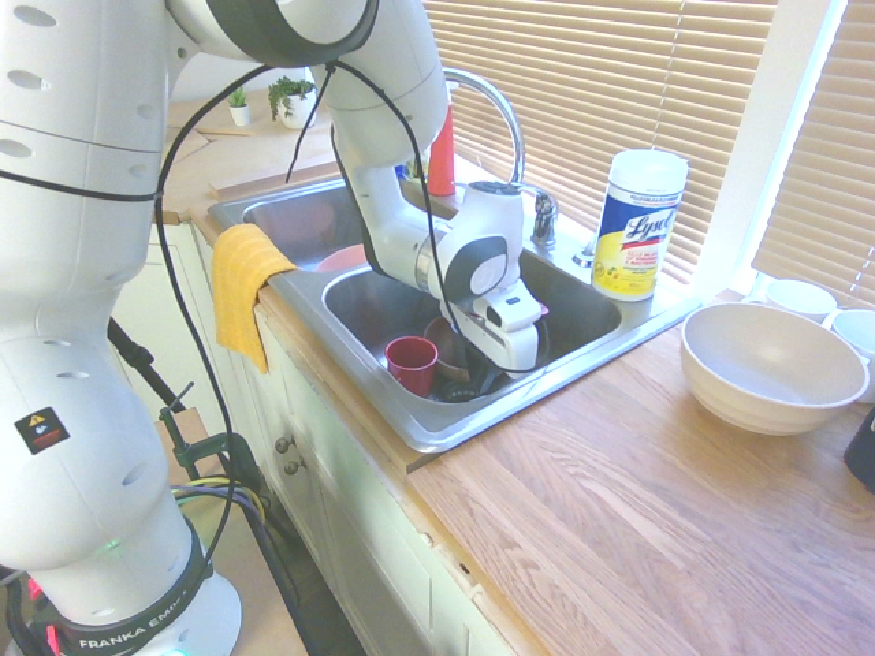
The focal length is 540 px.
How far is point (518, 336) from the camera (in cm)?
72.5
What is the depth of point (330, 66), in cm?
41.3
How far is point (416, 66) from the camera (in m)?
0.42
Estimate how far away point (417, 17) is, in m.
0.41
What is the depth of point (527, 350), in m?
0.74
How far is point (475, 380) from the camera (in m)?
0.88
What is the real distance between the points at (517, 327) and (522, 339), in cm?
2.2
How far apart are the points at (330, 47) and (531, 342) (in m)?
0.50
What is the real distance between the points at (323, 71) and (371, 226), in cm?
24.8
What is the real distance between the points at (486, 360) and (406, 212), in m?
0.27
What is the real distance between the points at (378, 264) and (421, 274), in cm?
7.6
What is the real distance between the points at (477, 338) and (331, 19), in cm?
55.9
